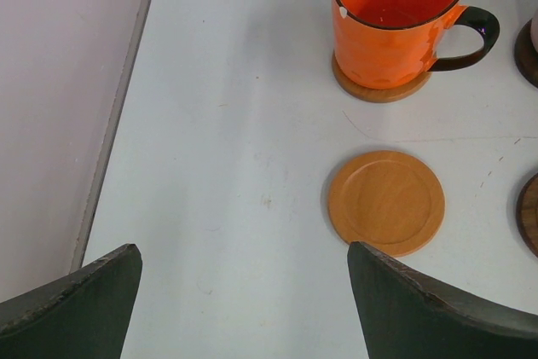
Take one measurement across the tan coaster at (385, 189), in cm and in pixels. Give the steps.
True size ~ 8.9 cm
Edge pixels: (331, 185), (442, 217)
Size in pixels = sqrt((442 - 331)**2 + (217 - 185)**2) = 116 px
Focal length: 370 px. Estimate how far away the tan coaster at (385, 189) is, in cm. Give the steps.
Depth = focal length * true size / size in pixels = 370 * 8.9 / 116 = 28.4 cm
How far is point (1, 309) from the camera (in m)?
0.083
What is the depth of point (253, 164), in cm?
33.7
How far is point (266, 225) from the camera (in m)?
0.318
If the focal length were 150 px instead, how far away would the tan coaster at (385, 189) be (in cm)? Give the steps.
Depth = focal length * true size / size in pixels = 150 * 8.9 / 116 = 11.5 cm
